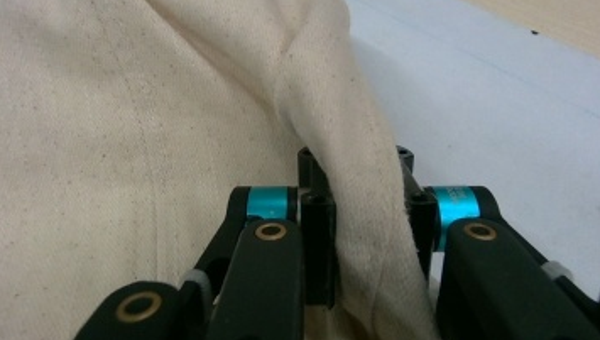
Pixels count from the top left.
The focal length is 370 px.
From the lens, the cream fabric at (107,110) is about 153 millimeters away.
From where the picture was taken, point (551,257) is about 120 millimeters away.
The segment joining point (203,27) and the cream fabric at (107,110) has a length of 55 millimeters.
Along the camera's viewing axis, point (203,27) is 135 millimeters out.
From the viewpoint of this photo, point (497,217) is 80 millimeters away.
The camera depth at point (381,202) is 76 millimeters.
